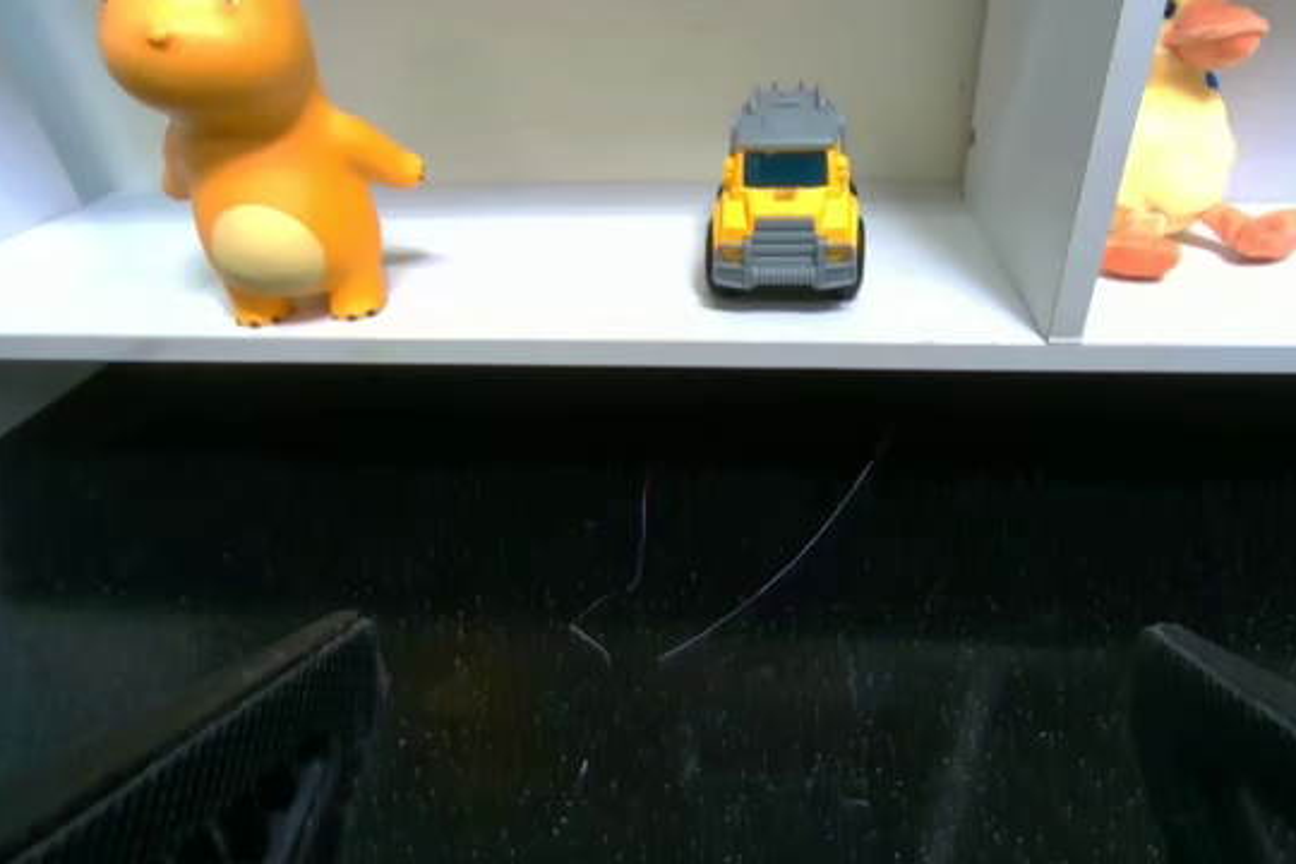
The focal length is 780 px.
If someone pokes the left side of the yellow toy truck from the camera's perspective, does it slide farther or closer with respect to the duck plush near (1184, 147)?
1: closer
2: farther
1
As a shutter curtain closes across the frame starting from the left, which is hidden last, the duck plush or the yellow toy truck?
1: the yellow toy truck
2: the duck plush
2
